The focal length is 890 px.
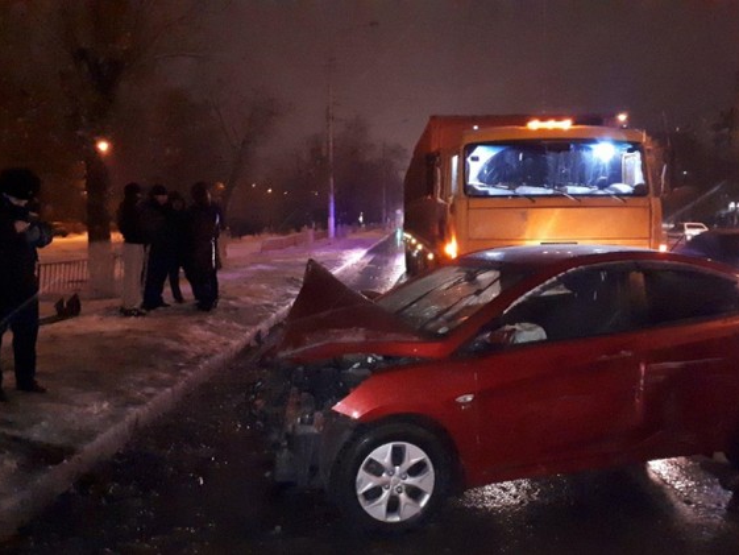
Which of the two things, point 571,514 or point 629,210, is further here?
point 629,210

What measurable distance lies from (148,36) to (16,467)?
11310 millimetres

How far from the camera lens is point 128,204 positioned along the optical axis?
1219 centimetres

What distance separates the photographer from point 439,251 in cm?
1304

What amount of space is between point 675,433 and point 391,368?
6.27 ft

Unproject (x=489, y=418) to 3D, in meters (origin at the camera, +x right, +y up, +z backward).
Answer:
(0.70, -0.82, -5.17)

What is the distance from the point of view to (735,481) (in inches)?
233

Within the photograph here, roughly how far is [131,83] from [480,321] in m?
12.5

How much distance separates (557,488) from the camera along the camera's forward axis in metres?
5.81

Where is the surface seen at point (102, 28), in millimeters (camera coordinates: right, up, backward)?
(-4481, 4173, -15061)

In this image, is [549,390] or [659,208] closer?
[549,390]

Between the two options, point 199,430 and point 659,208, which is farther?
point 659,208

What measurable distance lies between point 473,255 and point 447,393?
6.75ft

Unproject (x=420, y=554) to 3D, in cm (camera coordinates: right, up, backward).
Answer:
(27, -148, -477)

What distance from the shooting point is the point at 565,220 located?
10705 mm

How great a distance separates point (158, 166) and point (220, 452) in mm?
35691

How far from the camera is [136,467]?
649 centimetres

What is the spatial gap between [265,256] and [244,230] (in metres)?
28.4

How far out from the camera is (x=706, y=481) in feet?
19.3

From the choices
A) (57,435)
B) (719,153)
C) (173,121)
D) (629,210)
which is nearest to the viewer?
(57,435)

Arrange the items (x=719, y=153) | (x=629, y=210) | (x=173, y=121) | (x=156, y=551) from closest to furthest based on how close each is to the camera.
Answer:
(x=156, y=551)
(x=629, y=210)
(x=173, y=121)
(x=719, y=153)

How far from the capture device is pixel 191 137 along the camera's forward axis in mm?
41956

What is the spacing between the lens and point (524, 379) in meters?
5.24
